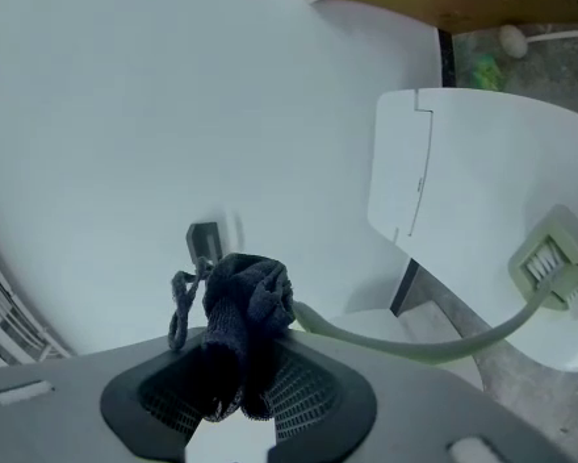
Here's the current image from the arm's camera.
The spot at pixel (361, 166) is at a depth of 696mm.
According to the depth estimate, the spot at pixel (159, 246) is 651mm from the camera.
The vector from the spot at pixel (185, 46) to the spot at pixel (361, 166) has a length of 677mm.
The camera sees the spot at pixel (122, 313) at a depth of 769mm.
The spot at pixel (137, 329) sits 845mm from the camera.
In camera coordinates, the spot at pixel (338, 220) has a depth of 781mm.
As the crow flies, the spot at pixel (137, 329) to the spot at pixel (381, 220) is 1290mm.
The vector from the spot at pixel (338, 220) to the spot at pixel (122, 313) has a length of 1153mm.
